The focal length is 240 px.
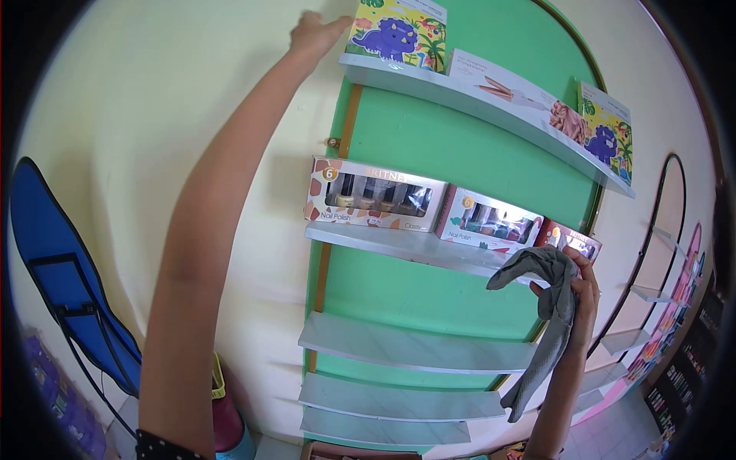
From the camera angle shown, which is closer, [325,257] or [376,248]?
[376,248]

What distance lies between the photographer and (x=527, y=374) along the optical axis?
17.3 cm

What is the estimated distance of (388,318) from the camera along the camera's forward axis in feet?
1.639

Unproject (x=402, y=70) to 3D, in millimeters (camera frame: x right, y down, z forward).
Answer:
(40, -206, 234)

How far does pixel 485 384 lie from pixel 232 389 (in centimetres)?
91.8

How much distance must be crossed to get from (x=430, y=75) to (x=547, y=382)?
1.380 ft

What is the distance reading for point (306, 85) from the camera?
0.350 meters

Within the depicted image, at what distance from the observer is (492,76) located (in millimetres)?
257

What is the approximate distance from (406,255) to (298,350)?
437 mm

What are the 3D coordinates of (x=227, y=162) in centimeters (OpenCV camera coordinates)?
(-10.7, -5.8, 14.8)

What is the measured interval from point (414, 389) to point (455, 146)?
24.80 inches

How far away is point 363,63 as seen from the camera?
23.3 centimetres

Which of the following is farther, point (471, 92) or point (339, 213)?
point (339, 213)

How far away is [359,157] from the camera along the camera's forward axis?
395 millimetres

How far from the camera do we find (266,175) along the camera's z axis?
409 mm

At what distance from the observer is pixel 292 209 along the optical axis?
43.6 cm

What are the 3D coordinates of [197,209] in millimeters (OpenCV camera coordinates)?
(-128, -22, 141)

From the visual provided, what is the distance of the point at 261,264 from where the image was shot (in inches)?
18.78

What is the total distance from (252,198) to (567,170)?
26.42 inches

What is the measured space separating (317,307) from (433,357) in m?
0.267

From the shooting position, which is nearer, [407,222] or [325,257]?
[407,222]
